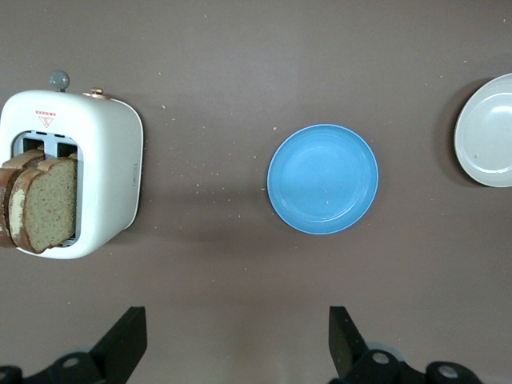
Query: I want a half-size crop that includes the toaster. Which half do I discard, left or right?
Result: right
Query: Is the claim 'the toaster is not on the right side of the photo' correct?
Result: yes
